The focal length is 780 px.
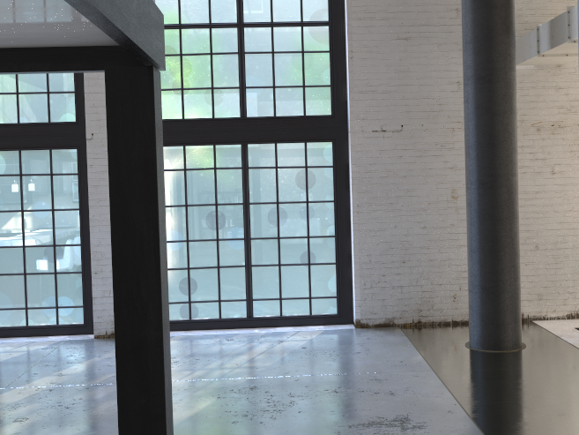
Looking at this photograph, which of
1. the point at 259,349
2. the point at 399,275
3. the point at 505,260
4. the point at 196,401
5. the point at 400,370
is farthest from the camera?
the point at 399,275

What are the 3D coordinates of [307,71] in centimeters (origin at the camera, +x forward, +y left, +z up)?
(931, -21, 174)

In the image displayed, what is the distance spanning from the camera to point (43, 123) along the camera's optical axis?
9.25 meters

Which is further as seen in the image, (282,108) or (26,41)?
(282,108)

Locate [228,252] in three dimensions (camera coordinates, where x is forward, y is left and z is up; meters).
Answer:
(9.41, 0.73, -0.42)

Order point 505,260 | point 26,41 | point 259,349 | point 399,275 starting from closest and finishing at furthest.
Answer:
point 26,41
point 505,260
point 259,349
point 399,275

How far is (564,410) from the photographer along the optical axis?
19.0 feet

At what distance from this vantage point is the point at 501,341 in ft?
25.4

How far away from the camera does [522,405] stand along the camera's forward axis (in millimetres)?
5973

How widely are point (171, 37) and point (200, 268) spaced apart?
9.07 ft

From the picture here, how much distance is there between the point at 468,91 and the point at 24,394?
5.02m

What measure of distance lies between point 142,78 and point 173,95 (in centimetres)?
687

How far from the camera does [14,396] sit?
6.80m

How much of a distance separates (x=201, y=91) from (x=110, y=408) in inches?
168

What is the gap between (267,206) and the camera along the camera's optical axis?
939 centimetres

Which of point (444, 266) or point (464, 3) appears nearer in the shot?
point (464, 3)

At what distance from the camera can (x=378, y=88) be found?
9.01 meters

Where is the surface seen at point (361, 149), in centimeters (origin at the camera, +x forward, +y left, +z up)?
(904, -84, 79)

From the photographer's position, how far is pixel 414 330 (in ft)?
29.2

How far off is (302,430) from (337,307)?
12.6 ft

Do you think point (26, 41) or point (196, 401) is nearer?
point (26, 41)

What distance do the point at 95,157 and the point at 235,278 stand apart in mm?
2157

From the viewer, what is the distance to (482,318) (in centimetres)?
779
